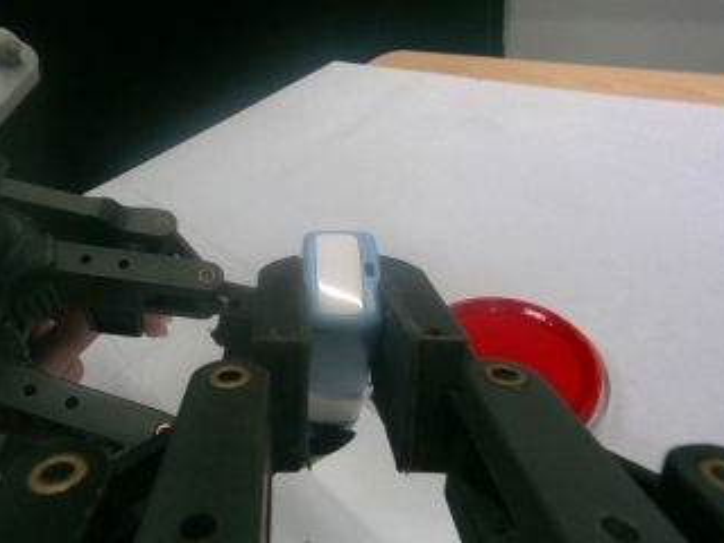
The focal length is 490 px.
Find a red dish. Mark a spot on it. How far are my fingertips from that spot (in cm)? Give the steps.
Where the fingertips would meet: at (332, 299), depth ≈ 11.2 cm
Red dish: at (514, 331), depth ≈ 21.3 cm
Ahead = object depth - fingertip depth = 21.3 - 11.2 = 10.1 cm
Right of the fingertips ≈ 8.7 cm
Down from the fingertips ≈ 2.0 cm
Total distance = sqrt(ahead^2 + right^2 + down^2) = sqrt(10.1^2 + 8.7^2 + 2.0^2) = 13.5 cm
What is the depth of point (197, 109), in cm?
73.8
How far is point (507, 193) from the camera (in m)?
0.312
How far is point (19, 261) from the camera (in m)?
0.125
